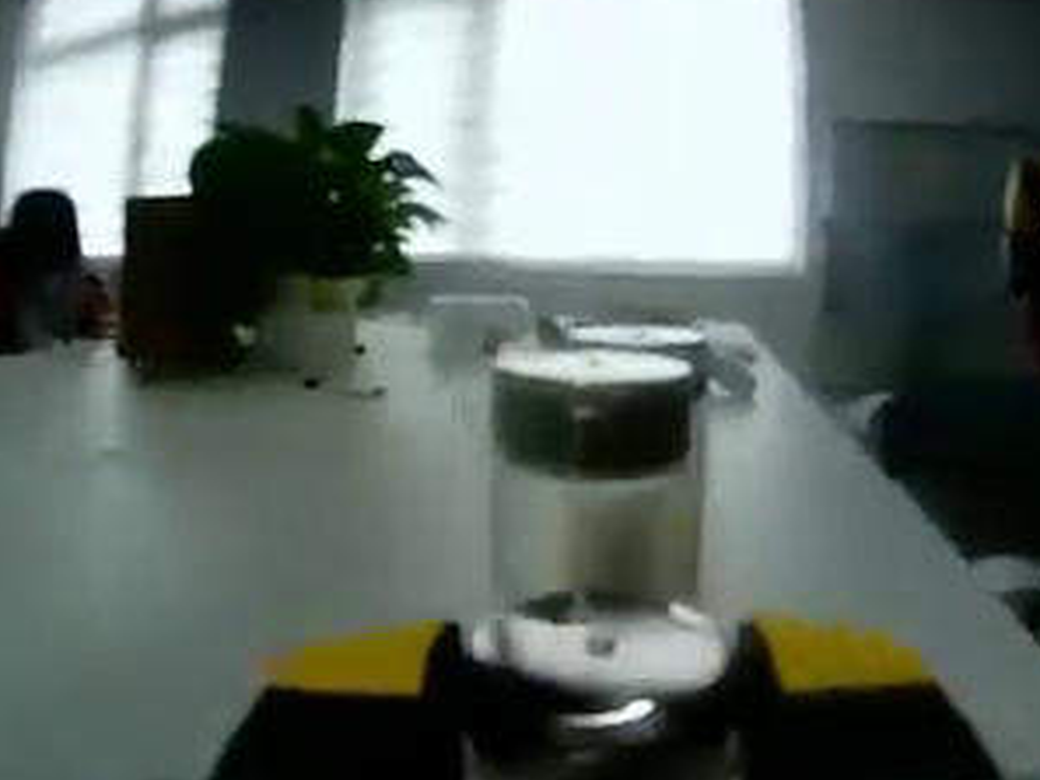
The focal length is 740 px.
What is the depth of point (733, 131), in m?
2.492
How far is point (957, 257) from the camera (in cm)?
132.2
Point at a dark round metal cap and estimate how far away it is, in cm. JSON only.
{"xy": [572, 414], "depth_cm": 17.7}
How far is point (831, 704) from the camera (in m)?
0.084
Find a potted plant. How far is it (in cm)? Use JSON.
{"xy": [309, 208], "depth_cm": 94.0}
